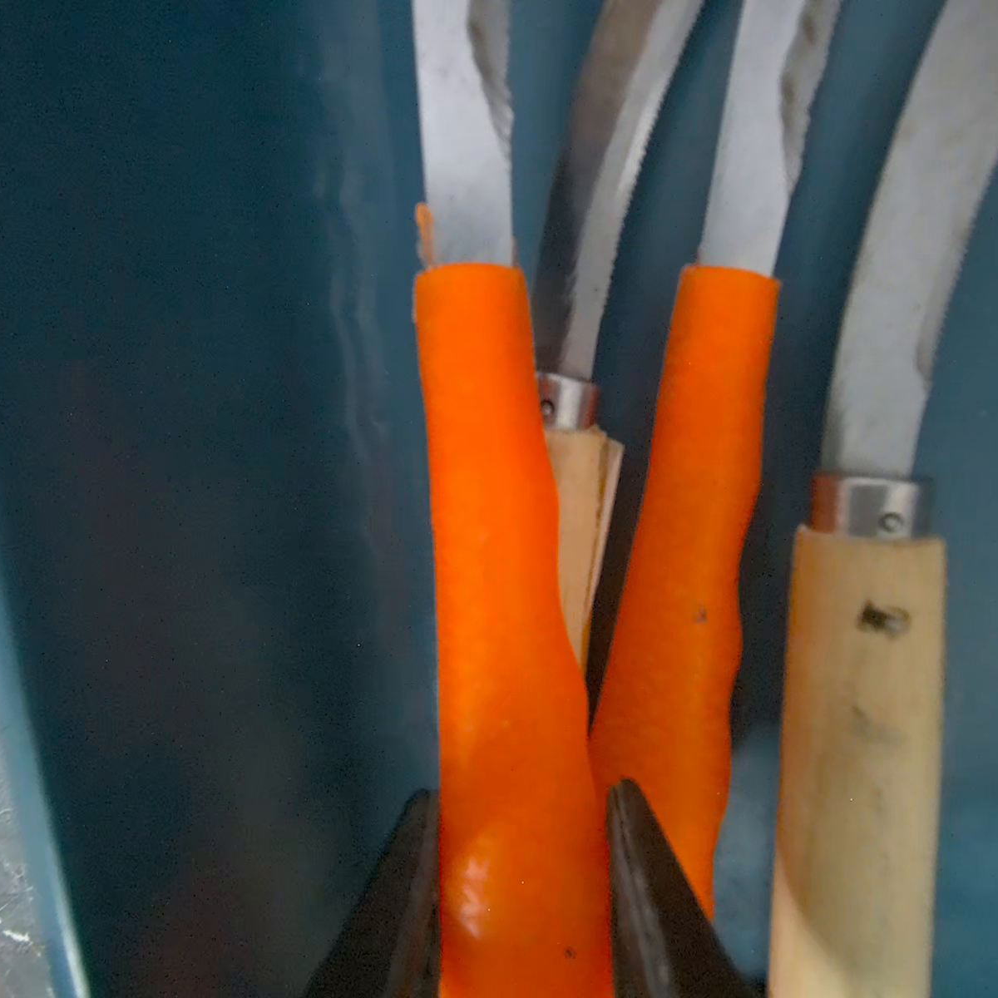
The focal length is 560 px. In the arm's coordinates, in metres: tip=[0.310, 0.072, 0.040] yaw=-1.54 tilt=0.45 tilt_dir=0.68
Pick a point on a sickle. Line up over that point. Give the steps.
Sickle: at (491, 518)
Spot straight below the gripper: (527, 817)
Gap right in the image ~ -0.001 m
Gap up in the image ~ 0.049 m
Image right, in the arm's axes = (cos(yaw), sin(yaw)) = (cos(-1.54), sin(-1.54)) = (0.031, -1.000)
Image up, in the arm's axes = (-sin(yaw), cos(yaw)) = (1.000, 0.031)
Move = gap right * image right + gap up * image up = -0.001 * (0.031, -1.000) + 0.049 * (1.000, 0.031) = (0.049, 0.003) m
Target = tip + move = (0.310, 0.072) + (0.049, 0.003) = (0.359, 0.075) m
Distance to move = sqrt(0.049**2 + 0.003**2) = 0.049 m
Lined up before moving (within 0.02 m)? 0.049 >= 0.02, so no
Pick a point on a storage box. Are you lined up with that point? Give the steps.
Storage box: at (155, 432)
Spot straight below the gripper: (527, 817)
Gap right in the image ~ -0.051 m
Gap up in the image ~ 0.061 m
Image right, in the arm's axes = (cos(yaw), sin(yaw)) = (cos(-1.54), sin(-1.54)) = (0.031, -1.000)
Image up, in the arm's axes = (-sin(yaw), cos(yaw)) = (1.000, 0.031)
Move = gap right * image right + gap up * image up = -0.051 * (0.031, -1.000) + 0.061 * (1.000, 0.031) = (0.059, 0.053) m
Target = tip + move = (0.310, 0.072) + (0.059, 0.053) = (0.369, 0.125) m
Distance to move = sqrt(0.059**2 + 0.053**2) = 0.079 m
Lined up (within 0.02 m)? 0.079 >= 0.02, so no
